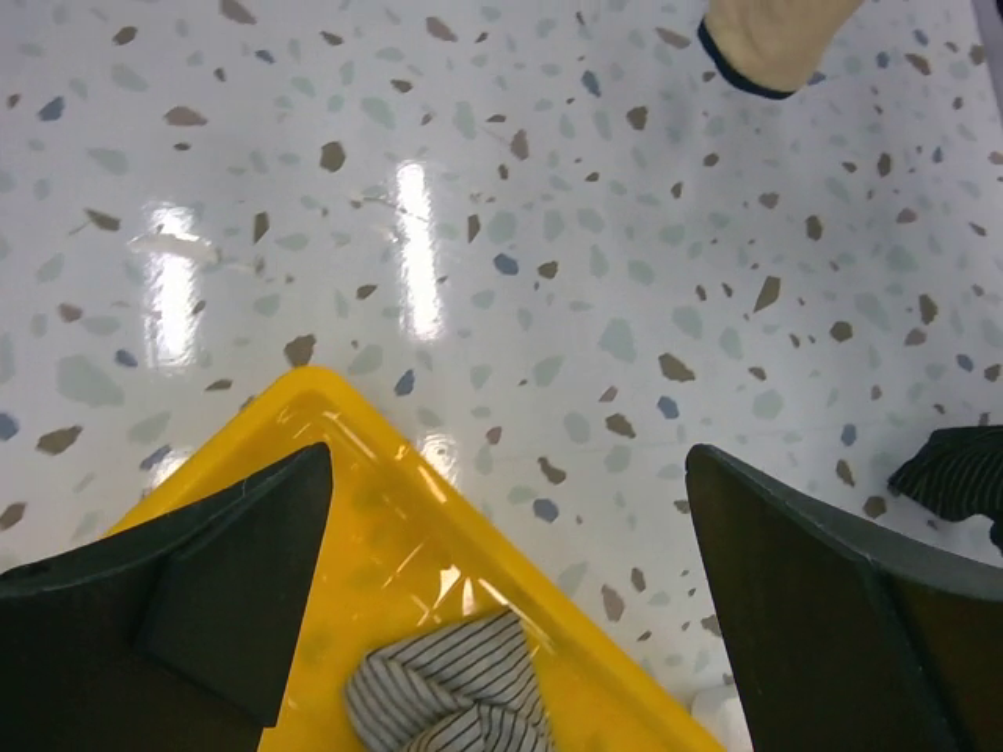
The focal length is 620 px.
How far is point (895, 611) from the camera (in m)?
0.069
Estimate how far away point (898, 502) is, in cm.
41.1
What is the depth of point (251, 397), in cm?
32.0
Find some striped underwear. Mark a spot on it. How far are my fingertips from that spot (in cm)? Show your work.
Where the fingertips would meet: pixel (508, 459), depth ≈ 14.9 cm
Striped underwear: pixel (455, 702), depth ≈ 28.5 cm
Forward = object depth − fingertip depth = 28.5 − 14.9 = 13.6 cm
Right of the fingertips ≈ -2.6 cm
Down from the fingertips ≈ 13.0 cm
Straight-line distance = √(forward² + right² + down²) = √(13.6² + (-2.6)² + 13.0²) = 19.0 cm
